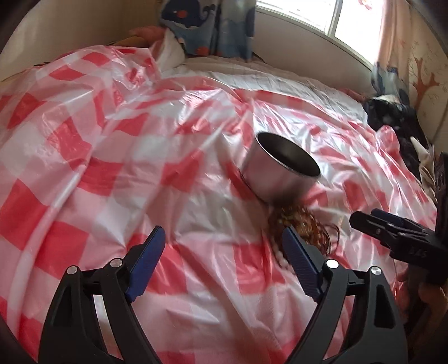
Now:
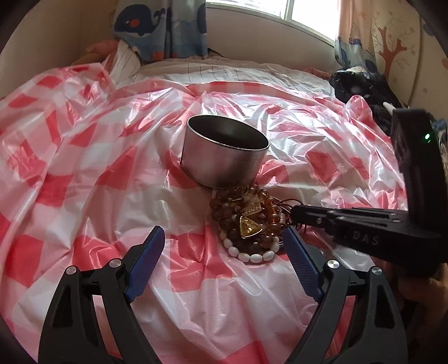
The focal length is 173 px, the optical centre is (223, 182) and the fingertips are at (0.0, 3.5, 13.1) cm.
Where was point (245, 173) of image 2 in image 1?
[298, 195]
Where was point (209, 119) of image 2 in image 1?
[271, 138]
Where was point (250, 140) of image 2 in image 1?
[302, 164]
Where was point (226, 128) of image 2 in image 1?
[285, 149]
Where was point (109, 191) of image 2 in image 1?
[173, 192]
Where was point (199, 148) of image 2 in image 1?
[264, 165]
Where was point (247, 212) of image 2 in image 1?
[300, 231]
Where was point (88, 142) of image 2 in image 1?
[138, 131]
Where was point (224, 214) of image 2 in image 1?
[279, 230]
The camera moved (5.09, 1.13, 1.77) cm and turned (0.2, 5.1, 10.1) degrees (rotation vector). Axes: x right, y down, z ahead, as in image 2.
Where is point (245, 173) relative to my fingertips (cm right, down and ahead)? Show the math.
Same point in image 1: (298, 195)
Lens distortion: too large to triangulate
Depth by eye: about 17.7 cm
Right of the camera = (x - centre x) * depth / focal length = (245 - 223) * 17.7 / 173 = 2.3 cm
Down from the camera = (y - centre y) * depth / focal length = (173 - 182) * 17.7 / 173 = -0.9 cm
From the fingertips = (right, down, depth) - fingertips = (2.3, -0.9, 17.7) - (0.0, 3.5, 13.1) = (2.3, -4.4, 4.6) cm
Is that point where the fingertips would close? no
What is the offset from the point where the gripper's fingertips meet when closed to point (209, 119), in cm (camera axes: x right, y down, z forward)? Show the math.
Same point in image 1: (271, 138)
Lens distortion: too large to triangulate
Depth by eye: about 21.6 cm
Right of the camera: about -1.8 cm
Down from the camera: about -8.3 cm
From the fingertips = (right, down, depth) - fingertips = (-1.8, -8.3, 21.6) - (0.0, 3.5, 13.1) = (-1.8, -11.8, 8.5) cm
Is that point where the fingertips would close? no
